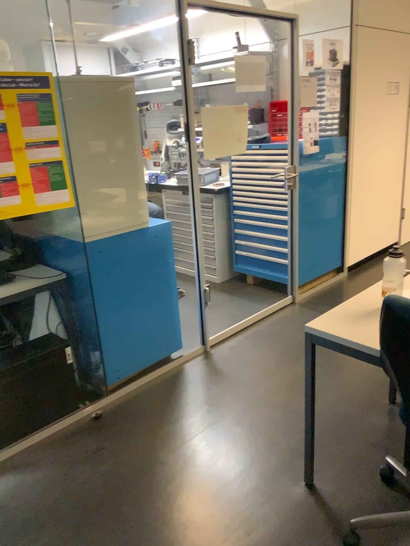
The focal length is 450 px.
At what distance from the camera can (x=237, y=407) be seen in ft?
7.96

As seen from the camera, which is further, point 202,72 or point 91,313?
point 202,72

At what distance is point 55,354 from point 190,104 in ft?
5.13

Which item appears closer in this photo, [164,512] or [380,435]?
[164,512]

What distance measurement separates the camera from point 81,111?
216 centimetres

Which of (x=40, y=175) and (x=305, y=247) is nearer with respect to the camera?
(x=40, y=175)

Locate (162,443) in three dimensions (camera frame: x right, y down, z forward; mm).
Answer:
(-201, 852, 2184)

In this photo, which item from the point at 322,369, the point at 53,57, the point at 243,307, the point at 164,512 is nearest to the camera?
the point at 164,512

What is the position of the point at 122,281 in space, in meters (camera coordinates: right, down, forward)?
(-0.46, 0.08, 2.53)

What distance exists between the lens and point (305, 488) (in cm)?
185

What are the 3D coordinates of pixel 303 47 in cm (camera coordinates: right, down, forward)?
(71, -158, 326)

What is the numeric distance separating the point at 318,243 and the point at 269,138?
1.08 meters

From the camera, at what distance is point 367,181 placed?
427cm

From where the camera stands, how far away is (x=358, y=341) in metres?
1.54

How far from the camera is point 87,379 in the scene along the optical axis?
264 cm

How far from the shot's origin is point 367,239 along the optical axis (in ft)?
14.6

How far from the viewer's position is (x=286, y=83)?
4.11m

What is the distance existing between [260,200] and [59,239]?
80.0 inches

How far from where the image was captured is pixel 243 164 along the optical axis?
3.86m

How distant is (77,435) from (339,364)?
61.4 inches

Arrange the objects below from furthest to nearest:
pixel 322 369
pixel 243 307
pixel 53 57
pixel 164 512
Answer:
pixel 243 307 > pixel 322 369 > pixel 53 57 > pixel 164 512

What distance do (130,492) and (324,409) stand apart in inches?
41.5

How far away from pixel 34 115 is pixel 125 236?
780mm
